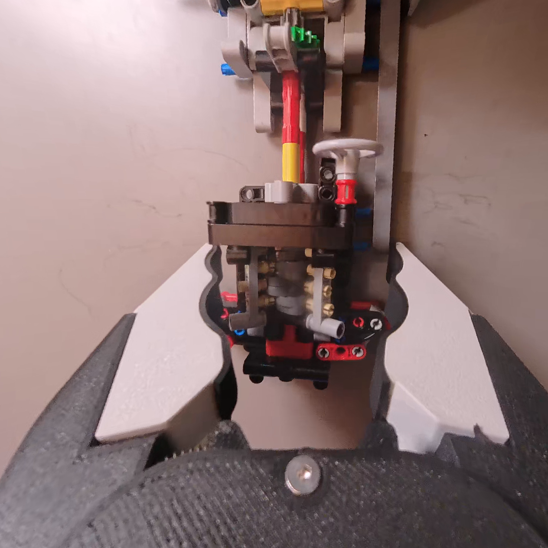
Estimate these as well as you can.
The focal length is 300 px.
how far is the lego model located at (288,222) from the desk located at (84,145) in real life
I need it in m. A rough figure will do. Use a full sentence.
The distance separating the desk located at (84,145) and the lego model located at (288,222) is roughly 0.14 meters.
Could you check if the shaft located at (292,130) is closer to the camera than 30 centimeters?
yes
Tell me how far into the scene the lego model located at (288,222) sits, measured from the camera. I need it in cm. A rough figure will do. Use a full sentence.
The estimated depth of the lego model located at (288,222) from the camera is 11 centimeters.
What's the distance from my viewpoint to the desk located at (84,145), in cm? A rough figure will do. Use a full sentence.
From the lens, the desk located at (84,145) is about 18 centimeters away.
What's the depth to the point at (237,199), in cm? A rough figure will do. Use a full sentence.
Looking through the camera, the point at (237,199) is about 16 centimeters away.
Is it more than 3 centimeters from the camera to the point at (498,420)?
yes
